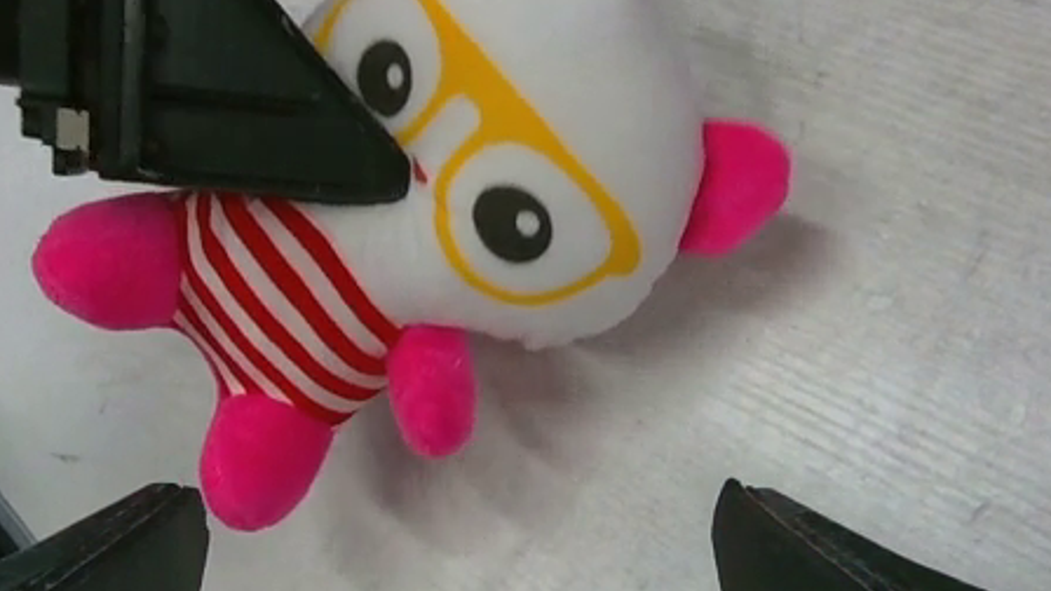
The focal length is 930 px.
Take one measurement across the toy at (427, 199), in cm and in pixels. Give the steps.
Physical span: about 15.9 cm
Endpoints: (211, 364), (657, 24)
Span in the image = sqrt((657 - 211)^2 + (364 - 24)^2) = 561 px
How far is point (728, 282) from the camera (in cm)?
29.2
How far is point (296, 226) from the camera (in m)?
0.257
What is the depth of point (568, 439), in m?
0.305
